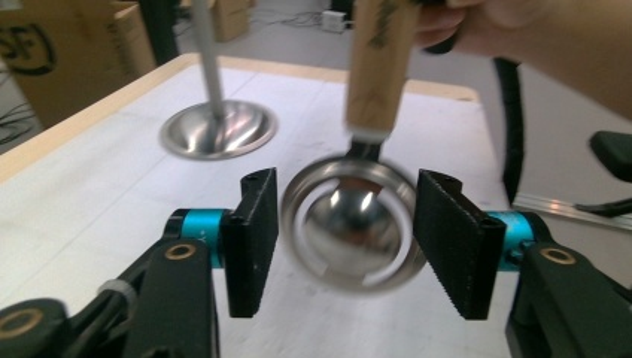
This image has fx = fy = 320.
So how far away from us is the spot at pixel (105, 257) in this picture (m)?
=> 0.265 metres.
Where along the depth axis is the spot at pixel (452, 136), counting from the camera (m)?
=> 0.428 metres.
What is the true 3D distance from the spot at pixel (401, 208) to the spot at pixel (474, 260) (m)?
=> 0.077 metres.
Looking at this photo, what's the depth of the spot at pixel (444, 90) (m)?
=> 0.560 metres.
